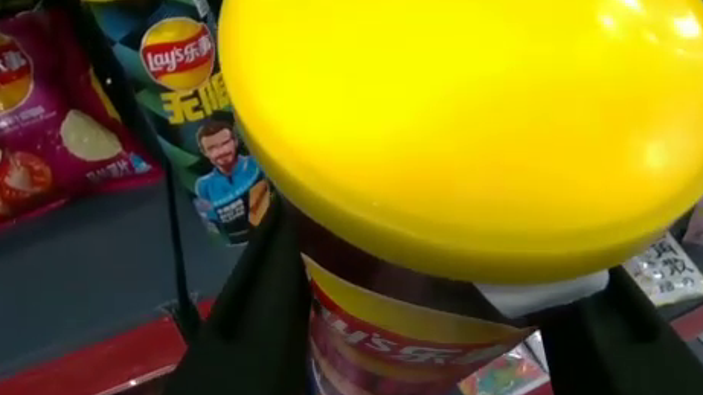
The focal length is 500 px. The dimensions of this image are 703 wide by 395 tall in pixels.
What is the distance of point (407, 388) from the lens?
0.415 feet

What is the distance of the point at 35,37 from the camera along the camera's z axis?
0.463 meters

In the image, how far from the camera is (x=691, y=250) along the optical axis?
807 mm

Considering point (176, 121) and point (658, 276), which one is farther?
point (658, 276)

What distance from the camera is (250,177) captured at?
0.373m

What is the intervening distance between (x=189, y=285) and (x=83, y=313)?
0.263 feet

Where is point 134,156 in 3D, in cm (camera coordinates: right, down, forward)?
(-20.7, -3.9, 49.2)

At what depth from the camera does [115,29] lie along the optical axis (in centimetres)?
29.7

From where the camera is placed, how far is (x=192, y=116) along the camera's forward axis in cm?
33.0

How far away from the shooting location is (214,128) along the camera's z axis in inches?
13.30

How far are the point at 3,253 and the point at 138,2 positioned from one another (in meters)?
0.304

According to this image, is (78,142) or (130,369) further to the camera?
(78,142)

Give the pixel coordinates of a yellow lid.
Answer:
(482, 81)

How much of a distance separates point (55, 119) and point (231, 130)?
0.216 m

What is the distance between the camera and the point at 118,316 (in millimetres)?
367

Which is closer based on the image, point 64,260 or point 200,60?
point 200,60

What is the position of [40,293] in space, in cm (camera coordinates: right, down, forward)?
(-24.6, 7.7, 40.5)

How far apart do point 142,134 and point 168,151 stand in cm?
17.7
